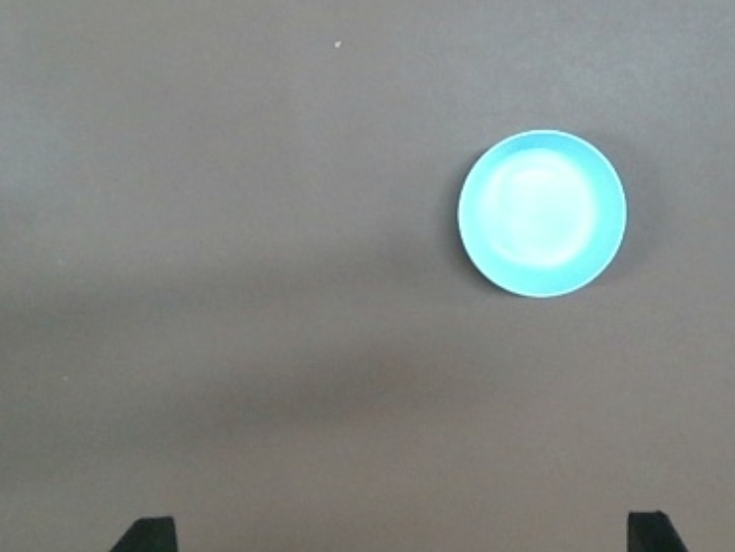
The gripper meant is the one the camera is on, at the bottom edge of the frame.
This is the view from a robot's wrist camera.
Q1. To grab the blue bowl seen at 542,196, do I steer left or right?
A1. right

Q2. Would the hand remain short of the blue bowl seen at 542,196 following a 90 cm forward move along its axis? Answer yes or no.
A2. no

Q3. In camera terms, does the TCP go up or down to point at the blue bowl seen at 542,196?
A3. up

